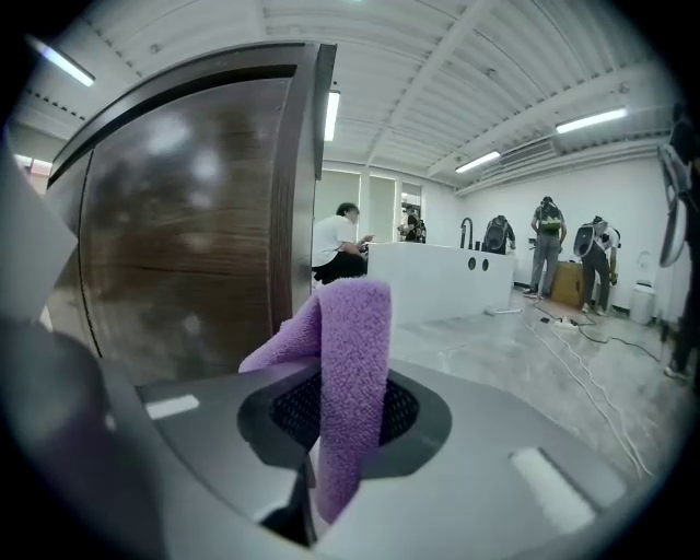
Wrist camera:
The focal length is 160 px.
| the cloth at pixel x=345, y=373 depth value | 0.07 m |
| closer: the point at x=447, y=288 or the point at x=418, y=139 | the point at x=447, y=288 |
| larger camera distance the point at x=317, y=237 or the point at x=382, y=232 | the point at x=382, y=232 |
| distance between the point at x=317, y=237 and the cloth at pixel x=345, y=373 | 1.61 m |
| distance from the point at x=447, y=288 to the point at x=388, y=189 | 3.79 m |
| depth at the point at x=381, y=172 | 3.97 m |
